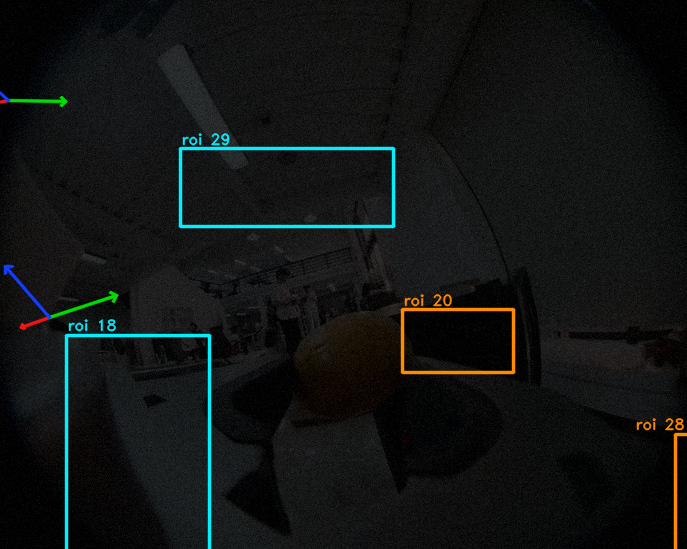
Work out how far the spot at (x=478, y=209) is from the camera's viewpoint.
115 cm
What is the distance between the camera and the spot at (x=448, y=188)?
122 cm
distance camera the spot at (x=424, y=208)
169 cm
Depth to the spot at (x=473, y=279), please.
123 cm
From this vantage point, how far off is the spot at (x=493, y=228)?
110 cm
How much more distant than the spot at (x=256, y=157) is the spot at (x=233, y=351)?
49 cm
